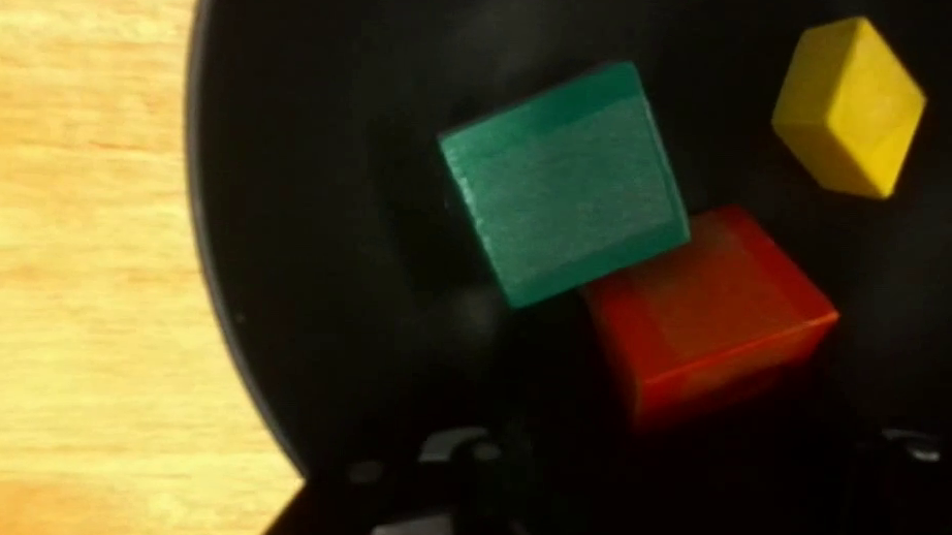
- Relative to the orange-red block @ x=712, y=314, tell me if the green block @ x=561, y=169 is right or left in the image.
- Left.
- To get to the orange-red block @ x=712, y=314, does the slant-sided yellow block @ x=850, y=105 need to travel up or down in the frame?
- Down.
- which way does the green block @ x=561, y=169 need to move to get to the slant-sided yellow block @ x=850, y=105? left or right?
- Right.
- I need to know whether the green block @ x=561, y=169 is too wide for fingers that open to 20 mm. Is it? Answer yes or no.
- Yes.
